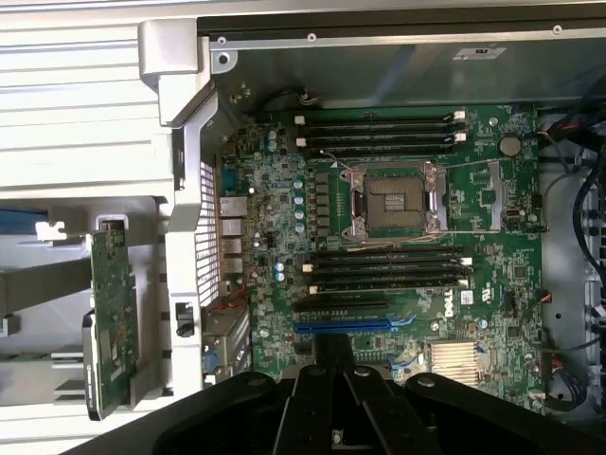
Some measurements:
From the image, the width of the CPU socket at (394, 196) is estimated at 84 mm.
